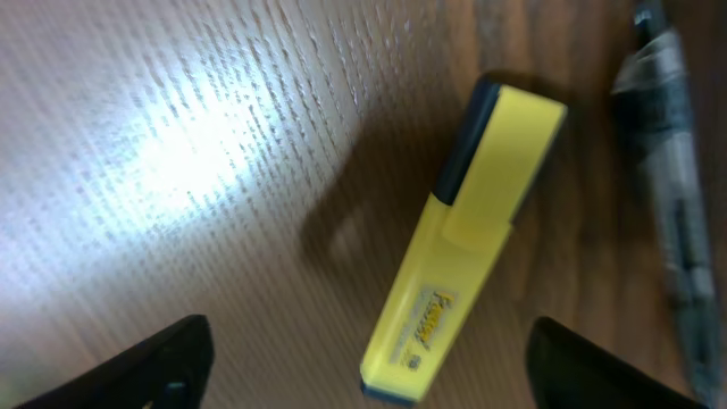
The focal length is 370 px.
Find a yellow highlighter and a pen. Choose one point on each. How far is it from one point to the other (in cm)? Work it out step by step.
Yellow highlighter: pixel (457, 252), depth ~ 10.5 cm
Pen: pixel (670, 216), depth ~ 10.0 cm
Offset across the image ~ 5.8 cm
Depth offset = 10.5 - 10.0 = 0.5 cm
Total distance = sqrt(offset across the image**2 + depth offset**2) = sqrt(5.8**2 + 0.5**2) = 5.8 cm
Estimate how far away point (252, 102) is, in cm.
10.7
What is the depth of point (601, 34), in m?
0.09
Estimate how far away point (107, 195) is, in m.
0.12
